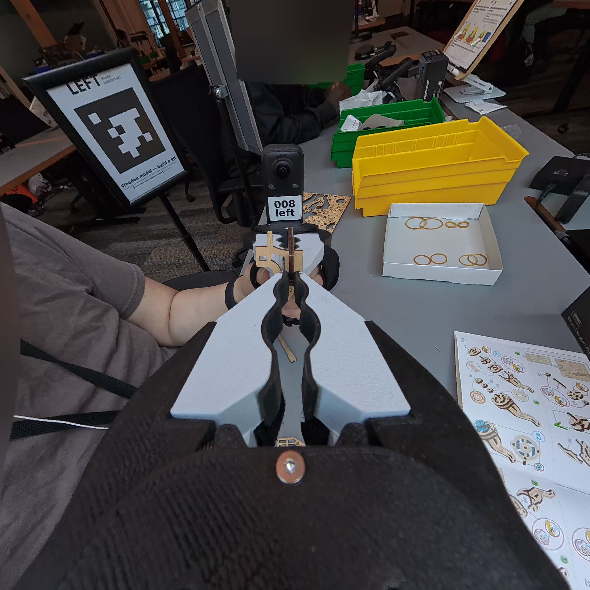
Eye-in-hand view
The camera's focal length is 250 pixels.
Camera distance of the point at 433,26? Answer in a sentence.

The depth is 398.1 cm.

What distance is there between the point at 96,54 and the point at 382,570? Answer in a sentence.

My estimate is 619.7 cm.

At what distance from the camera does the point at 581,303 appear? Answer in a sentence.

The depth is 31.0 cm.

